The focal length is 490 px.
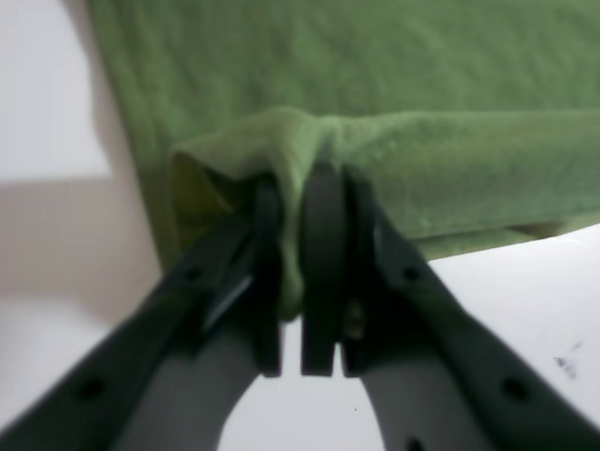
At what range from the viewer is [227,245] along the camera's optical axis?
0.095 metres

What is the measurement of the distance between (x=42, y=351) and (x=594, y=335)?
0.232 m

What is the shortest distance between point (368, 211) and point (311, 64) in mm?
109

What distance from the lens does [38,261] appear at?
0.154 metres

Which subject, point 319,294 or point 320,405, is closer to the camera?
point 319,294

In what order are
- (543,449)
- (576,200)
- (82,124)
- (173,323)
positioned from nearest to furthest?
(543,449)
(173,323)
(82,124)
(576,200)

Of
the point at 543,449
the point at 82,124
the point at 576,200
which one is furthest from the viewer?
the point at 576,200

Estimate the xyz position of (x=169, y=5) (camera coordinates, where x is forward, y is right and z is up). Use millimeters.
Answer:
(175, -46, 78)

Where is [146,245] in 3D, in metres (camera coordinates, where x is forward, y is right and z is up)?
(0.165, -0.051, -0.007)

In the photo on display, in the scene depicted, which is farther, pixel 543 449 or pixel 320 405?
pixel 320 405

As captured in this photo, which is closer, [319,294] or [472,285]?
[319,294]

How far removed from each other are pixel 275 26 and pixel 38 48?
0.082 metres

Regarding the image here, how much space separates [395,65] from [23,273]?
15.8 centimetres

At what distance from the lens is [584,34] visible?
0.793 feet

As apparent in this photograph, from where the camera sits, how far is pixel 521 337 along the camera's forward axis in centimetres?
21.5

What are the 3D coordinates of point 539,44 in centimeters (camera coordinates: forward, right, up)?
(23.2, 11.4, 8.6)

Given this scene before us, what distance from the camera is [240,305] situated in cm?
8.9

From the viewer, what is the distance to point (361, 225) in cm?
9.7

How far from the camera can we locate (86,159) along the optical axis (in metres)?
0.162

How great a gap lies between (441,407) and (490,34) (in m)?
0.203

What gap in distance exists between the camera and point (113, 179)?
0.537 feet

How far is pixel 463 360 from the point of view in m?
0.067
